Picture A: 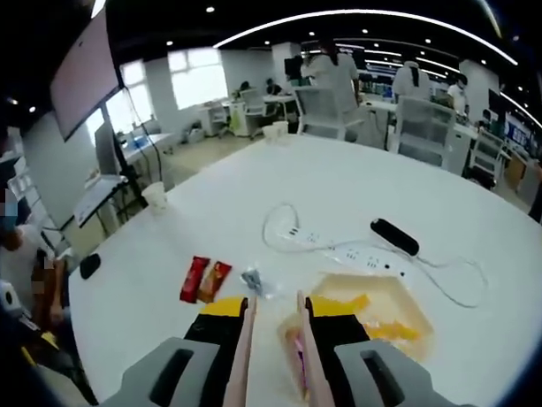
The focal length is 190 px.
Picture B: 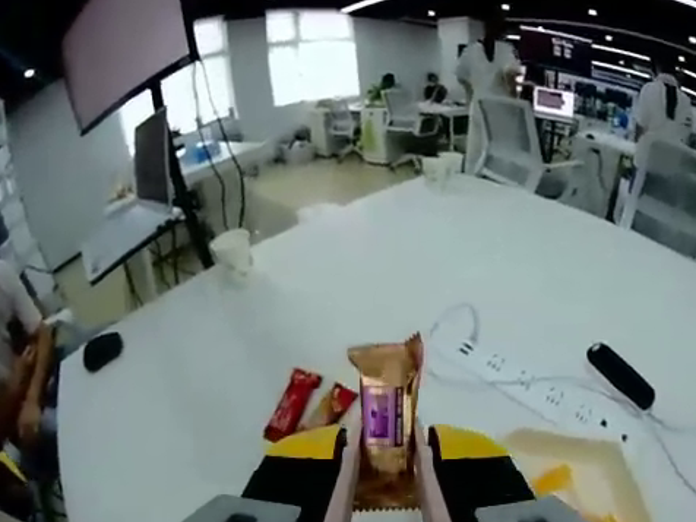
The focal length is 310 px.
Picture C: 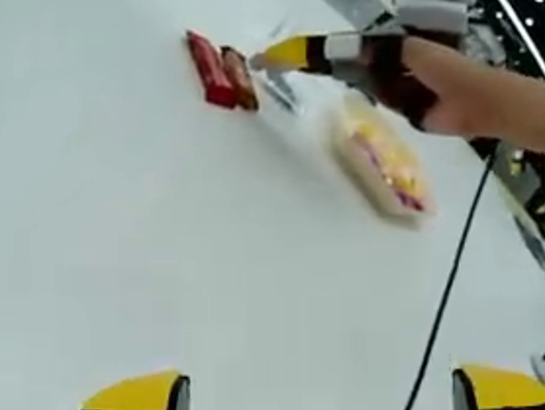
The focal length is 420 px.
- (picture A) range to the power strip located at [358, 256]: 12.1 in
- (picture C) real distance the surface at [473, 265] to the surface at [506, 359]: 7.2 in
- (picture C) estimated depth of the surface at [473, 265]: 26.2 in
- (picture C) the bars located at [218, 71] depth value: 15.5 in
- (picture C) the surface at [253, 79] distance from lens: 18.5 in
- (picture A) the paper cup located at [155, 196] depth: 18.3 in
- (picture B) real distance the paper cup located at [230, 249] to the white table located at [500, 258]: 18.6 in
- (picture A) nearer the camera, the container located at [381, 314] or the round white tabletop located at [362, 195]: The container
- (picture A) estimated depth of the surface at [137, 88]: 115.0 in
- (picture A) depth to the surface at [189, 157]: 131.7 in
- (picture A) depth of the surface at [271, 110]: 128.1 in
